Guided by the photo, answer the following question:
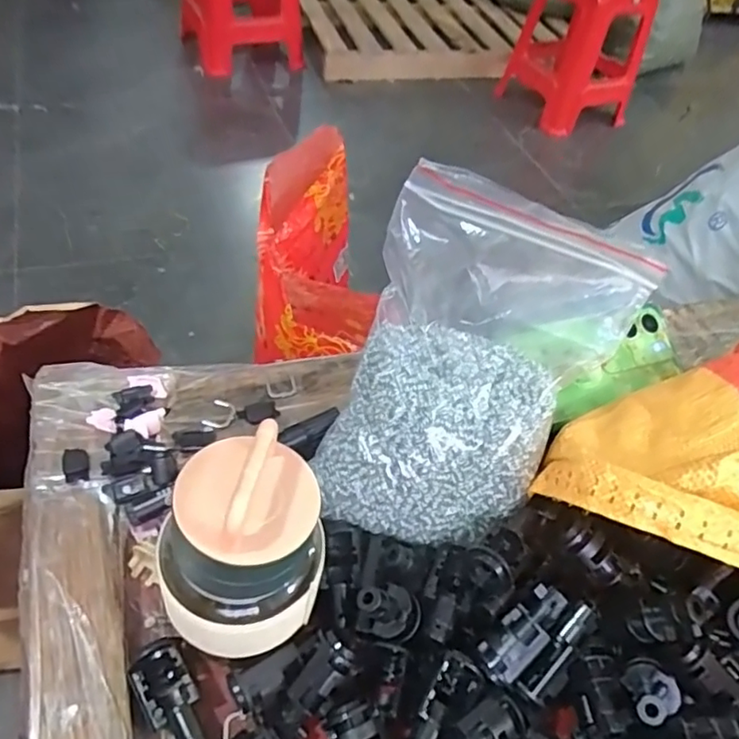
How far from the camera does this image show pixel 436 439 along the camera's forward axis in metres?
0.31

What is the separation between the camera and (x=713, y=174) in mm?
922

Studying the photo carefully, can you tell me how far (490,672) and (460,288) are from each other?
0.20 m

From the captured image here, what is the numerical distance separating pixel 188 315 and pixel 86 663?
115.8cm

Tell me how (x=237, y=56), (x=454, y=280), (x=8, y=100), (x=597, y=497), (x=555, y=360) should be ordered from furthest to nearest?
(x=237, y=56) > (x=8, y=100) > (x=555, y=360) > (x=454, y=280) > (x=597, y=497)

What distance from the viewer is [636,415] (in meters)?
0.37

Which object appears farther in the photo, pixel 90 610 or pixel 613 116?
pixel 613 116

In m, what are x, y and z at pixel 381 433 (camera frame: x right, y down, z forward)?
(0.006, 0.034, 0.320)

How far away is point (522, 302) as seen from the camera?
1.149ft

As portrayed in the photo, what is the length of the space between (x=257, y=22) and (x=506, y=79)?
969 millimetres

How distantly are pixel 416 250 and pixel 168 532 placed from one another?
0.596ft

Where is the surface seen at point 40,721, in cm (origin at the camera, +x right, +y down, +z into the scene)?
(-14.8, 15.8, 27.2)

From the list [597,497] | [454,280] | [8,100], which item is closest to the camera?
[597,497]

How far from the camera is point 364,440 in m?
0.33

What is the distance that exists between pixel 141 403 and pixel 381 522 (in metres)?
0.17

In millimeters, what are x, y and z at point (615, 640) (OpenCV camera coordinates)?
(130, 143, 318)

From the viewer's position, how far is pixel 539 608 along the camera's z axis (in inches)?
11.89

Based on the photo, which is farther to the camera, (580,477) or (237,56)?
(237,56)

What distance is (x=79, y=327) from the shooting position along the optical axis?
0.69 meters

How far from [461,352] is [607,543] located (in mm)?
127

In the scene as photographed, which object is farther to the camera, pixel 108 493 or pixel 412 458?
pixel 108 493

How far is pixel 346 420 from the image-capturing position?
1.119ft

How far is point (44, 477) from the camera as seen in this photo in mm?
342
